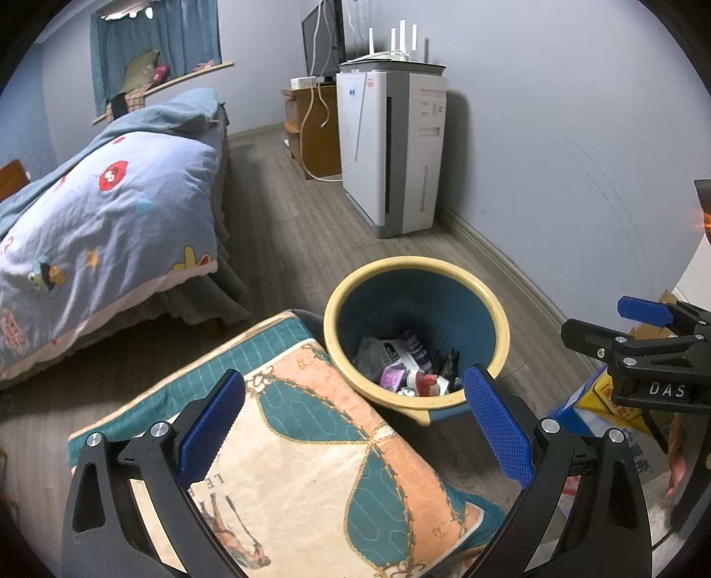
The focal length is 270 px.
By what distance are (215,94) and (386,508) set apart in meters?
1.73

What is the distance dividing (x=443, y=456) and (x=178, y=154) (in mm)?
762

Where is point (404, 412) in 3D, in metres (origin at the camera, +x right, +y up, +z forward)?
(0.054, -0.132, 0.281)

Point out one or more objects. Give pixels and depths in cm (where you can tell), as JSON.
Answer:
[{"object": "patterned cushion", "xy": [311, 454], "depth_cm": 27.1}, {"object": "bed", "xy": [111, 214]}, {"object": "white air purifier", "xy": [391, 151], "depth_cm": 72.3}]

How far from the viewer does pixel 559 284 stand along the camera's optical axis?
57.5 centimetres

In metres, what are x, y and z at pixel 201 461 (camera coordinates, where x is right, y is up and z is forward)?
(-0.050, -0.054, 0.066)

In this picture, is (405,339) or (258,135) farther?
(258,135)

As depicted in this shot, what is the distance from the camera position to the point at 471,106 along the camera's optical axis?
0.63 metres

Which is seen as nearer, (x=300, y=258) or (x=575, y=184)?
(x=575, y=184)

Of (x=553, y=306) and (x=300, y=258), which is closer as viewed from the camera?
(x=553, y=306)

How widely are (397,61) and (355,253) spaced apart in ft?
2.04

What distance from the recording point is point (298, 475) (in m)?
0.25

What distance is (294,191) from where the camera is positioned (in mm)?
1255

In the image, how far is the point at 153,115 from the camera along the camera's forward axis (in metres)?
0.43

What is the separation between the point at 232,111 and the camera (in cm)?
215.0

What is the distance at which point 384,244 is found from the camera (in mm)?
927

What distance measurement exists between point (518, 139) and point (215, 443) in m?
0.80

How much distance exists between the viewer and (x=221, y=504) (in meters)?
0.22
